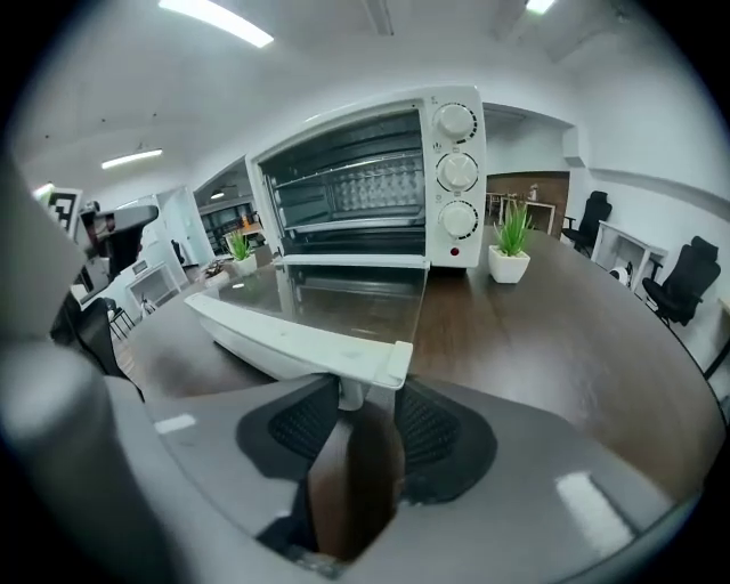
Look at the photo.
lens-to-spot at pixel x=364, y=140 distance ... 9.7 inches
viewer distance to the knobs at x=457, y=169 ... 6.9 inches
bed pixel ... bed not visible
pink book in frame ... no
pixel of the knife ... no knife in view
